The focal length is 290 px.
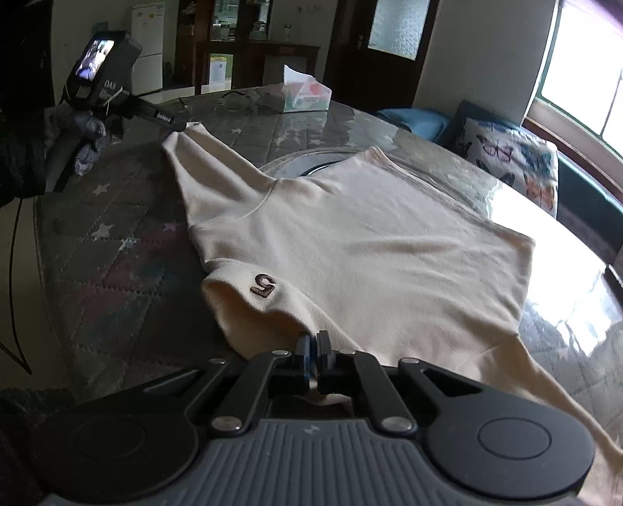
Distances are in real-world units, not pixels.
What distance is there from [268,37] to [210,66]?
5.722ft

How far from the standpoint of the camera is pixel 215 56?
3.231m

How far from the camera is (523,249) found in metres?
0.287

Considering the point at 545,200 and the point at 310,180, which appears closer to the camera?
the point at 310,180

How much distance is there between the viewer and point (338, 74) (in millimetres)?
2110

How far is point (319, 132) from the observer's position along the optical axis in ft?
1.510

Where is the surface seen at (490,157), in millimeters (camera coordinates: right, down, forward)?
(907, -569, 1174)

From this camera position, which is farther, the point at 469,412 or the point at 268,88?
the point at 268,88

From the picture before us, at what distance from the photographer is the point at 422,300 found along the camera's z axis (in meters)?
0.217

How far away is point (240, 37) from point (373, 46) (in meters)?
1.415

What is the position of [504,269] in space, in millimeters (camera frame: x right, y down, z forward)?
(211, -1, 265)

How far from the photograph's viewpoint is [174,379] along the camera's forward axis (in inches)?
2.92

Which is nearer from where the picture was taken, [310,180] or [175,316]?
[175,316]

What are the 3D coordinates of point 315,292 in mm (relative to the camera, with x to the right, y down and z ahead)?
(3, 16, 207)

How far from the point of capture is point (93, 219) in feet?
0.763

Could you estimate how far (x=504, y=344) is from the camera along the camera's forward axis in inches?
7.12

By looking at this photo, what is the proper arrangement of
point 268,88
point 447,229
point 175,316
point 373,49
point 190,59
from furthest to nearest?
point 190,59, point 373,49, point 268,88, point 447,229, point 175,316

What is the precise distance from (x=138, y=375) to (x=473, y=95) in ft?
6.902

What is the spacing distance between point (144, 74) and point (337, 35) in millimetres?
2680

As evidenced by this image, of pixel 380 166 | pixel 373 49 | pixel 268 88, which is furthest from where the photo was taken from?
pixel 373 49

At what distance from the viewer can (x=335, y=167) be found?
0.357 meters

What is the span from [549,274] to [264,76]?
3099 millimetres

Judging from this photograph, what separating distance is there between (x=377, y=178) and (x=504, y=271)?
0.654 ft
